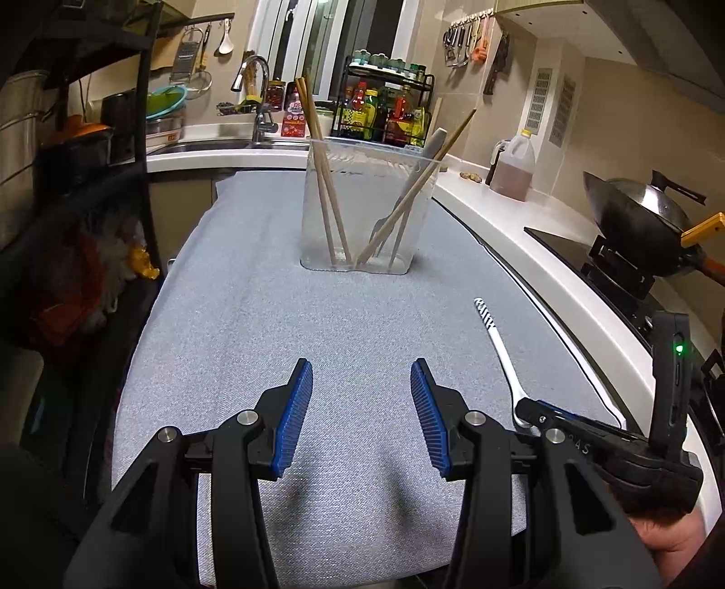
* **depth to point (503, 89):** 71 centimeters
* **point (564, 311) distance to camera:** 31 centimeters
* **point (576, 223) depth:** 74 centimeters
